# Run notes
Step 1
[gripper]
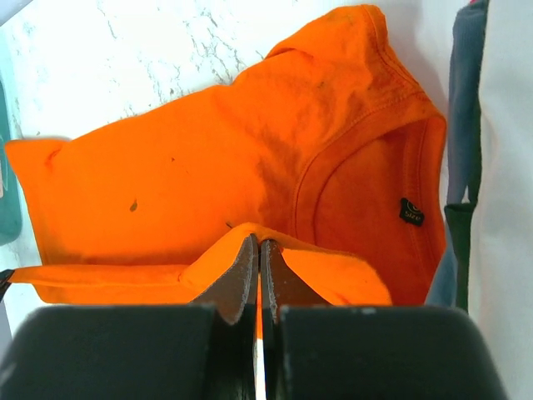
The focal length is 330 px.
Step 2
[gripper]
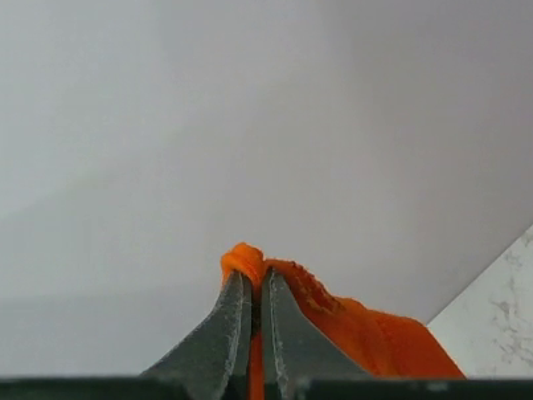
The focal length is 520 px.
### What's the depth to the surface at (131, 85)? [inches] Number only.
25.7

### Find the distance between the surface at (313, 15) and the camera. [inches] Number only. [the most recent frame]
23.8

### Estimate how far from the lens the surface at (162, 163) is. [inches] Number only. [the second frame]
28.0

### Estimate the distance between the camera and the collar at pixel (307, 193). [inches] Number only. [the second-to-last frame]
10.6

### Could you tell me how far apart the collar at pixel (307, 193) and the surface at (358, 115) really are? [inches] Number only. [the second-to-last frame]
3.0

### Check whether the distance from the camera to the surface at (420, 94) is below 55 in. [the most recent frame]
yes

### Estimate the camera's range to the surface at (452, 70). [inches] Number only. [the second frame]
24.9

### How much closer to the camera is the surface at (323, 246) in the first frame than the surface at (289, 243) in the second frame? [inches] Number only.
19.8

